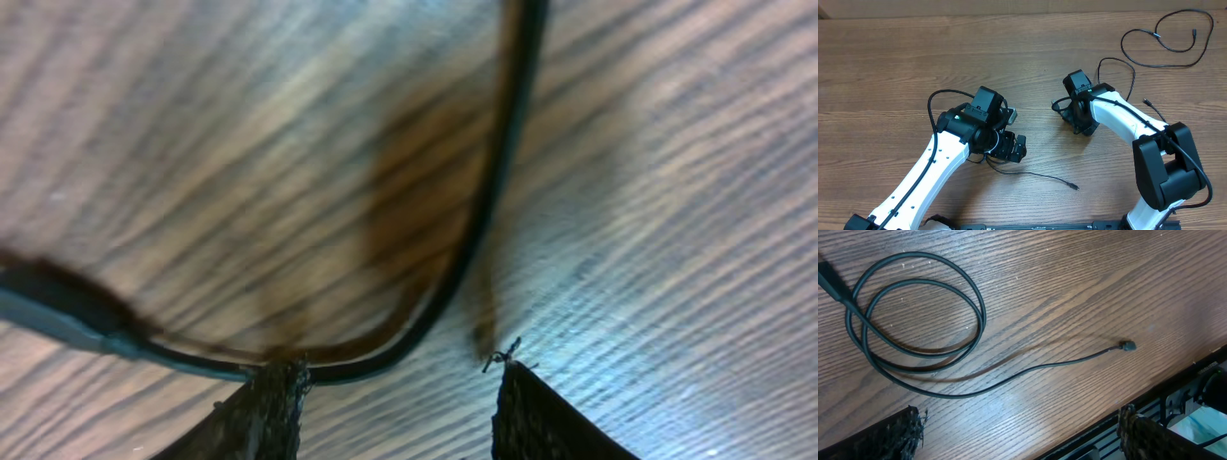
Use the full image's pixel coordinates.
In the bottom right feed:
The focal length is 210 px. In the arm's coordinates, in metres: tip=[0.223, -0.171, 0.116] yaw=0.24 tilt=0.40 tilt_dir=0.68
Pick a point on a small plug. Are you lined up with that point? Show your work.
Small plug: pixel (1128, 346)
Going straight down, the gripper lands at: (977, 345)
Gap right in the image ≈ 0.199 m
Gap up in the image ≈ -0.019 m
Image right, in the arm's axes = (cos(yaw), sin(yaw)) = (cos(0.24), sin(0.24)) = (0.971, 0.238)
Image up, in the arm's axes = (-sin(yaw), cos(yaw)) = (-0.238, 0.971)
Move = gap right · image right + gap up · image up = 0.199 · (0.971, 0.238) + (-0.019) · (-0.238, 0.971) = (0.198, 0.029) m
Goal = tip + move = (0.223, -0.171) + (0.198, 0.029) = (0.421, -0.142) m
Length of the move = √(0.198² + 0.029²) = 0.200 m
Lined up (within 0.02 m)? 0.200 ≥ 0.02, so no
